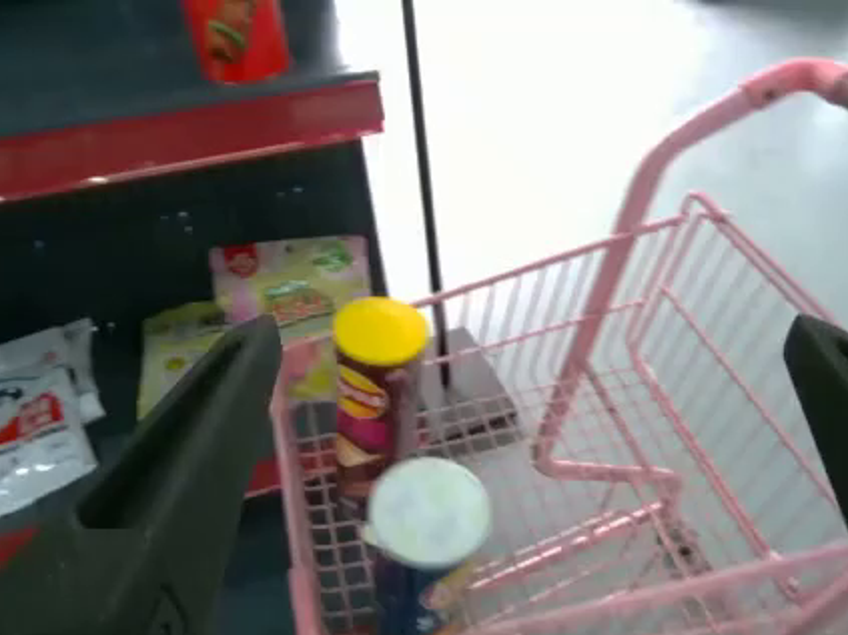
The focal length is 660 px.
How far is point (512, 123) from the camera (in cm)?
218.4
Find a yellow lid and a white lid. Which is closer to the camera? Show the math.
Yellow lid: pixel (381, 327), depth ≈ 46.4 cm
White lid: pixel (430, 501), depth ≈ 36.7 cm
Compare the depths: 36.7 < 46.4
Closer: white lid
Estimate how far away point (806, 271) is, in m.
1.749
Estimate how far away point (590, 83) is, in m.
2.375
